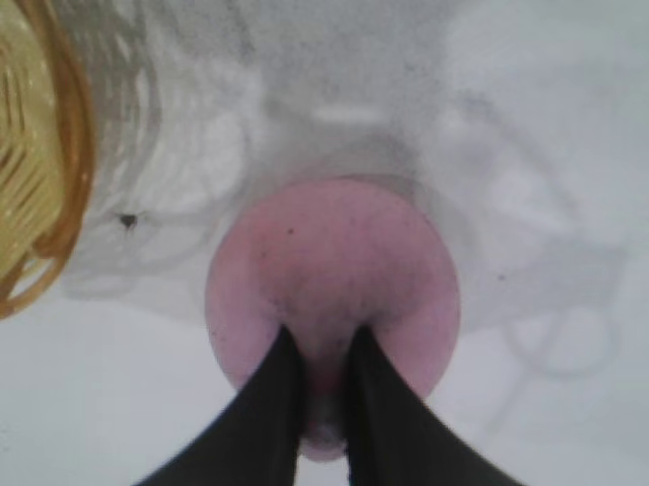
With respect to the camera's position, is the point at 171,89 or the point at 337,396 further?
the point at 171,89

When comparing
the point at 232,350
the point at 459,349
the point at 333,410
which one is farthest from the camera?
the point at 459,349

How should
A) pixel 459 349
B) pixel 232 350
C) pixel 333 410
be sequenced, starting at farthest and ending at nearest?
pixel 459 349
pixel 232 350
pixel 333 410

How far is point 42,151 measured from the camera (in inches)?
4.83

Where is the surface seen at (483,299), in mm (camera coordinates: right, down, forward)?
(49, 21, 160)

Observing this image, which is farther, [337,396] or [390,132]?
[390,132]

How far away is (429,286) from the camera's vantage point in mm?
131

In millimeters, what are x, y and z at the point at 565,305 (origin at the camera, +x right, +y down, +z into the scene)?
(74, 22, 161)

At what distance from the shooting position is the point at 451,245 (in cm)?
15.4

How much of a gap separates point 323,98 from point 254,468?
0.10 m

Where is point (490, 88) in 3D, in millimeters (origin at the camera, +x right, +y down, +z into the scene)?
(44, -38, 137)

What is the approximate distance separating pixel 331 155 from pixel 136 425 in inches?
4.58

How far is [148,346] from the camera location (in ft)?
0.56

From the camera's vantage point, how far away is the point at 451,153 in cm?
14.4

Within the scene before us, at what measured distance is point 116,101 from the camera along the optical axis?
141 mm

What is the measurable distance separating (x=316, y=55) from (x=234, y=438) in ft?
0.32

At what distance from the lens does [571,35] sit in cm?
13.2

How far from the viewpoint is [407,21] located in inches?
5.20

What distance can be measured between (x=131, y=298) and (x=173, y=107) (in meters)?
0.06

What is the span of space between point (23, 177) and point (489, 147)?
0.12 m

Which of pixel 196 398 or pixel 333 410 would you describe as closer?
pixel 333 410

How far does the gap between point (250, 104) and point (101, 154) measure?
0.147 feet

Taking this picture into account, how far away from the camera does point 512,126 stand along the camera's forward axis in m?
0.14
